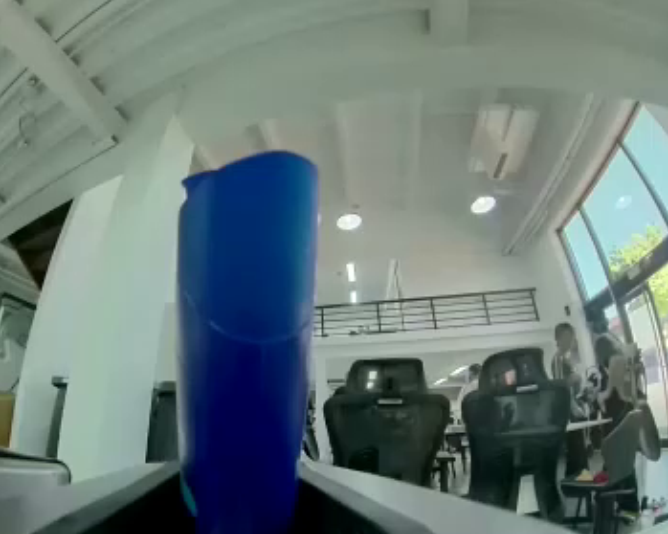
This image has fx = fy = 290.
How far from the camera would you say the blue bottle at column 245, row 360 is? Give it in feet.
0.2 feet

How far does the spot at column 71, row 79 lie from the point of view of this shot? Give it in feet.
3.5 feet

Given the spot at column 282, row 133 and the spot at column 431, row 226, return the one farther from the camera.
The spot at column 431, row 226

Estimate the distance between the camera and the spot at column 343, row 100. Give it in feet.
4.8 feet

Find the real distance, not the image one, between the spot at column 431, row 226 and the blue bottle at column 245, row 360. Give it in feet.
23.0 feet

From the camera, how far is the spot at column 406, row 192? Give it in feet.
20.1 feet

What's the camera's distance to the spot at column 4, row 297? Give it in feet.
4.4 feet

